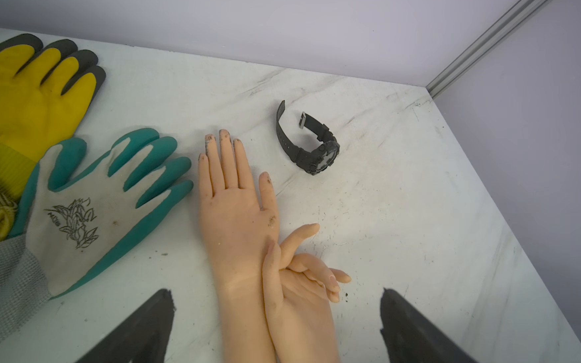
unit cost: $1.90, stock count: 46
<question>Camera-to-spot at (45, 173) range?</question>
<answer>That's 190 mm.</answer>
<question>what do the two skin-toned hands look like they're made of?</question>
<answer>They look like silicone or soft rubber.</answer>
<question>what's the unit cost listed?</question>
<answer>$1.90</answer>
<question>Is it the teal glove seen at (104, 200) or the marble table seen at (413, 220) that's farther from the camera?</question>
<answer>It would be the marble table.</answer>
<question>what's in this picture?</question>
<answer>Two fake-looking hands lie on a pale marbled surface with a black watch above them, work gloves on the left, and dark gripper fingers at the bottom edge.</answer>
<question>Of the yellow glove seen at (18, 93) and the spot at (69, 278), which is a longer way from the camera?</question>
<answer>The yellow glove seen at (18, 93), I'd say.</answer>
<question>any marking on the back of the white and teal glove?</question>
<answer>Yes, it has a dark leafy-looking print on it.</answer>
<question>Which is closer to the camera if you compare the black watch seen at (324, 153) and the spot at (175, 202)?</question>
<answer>Going with the spot at (175, 202).</answer>
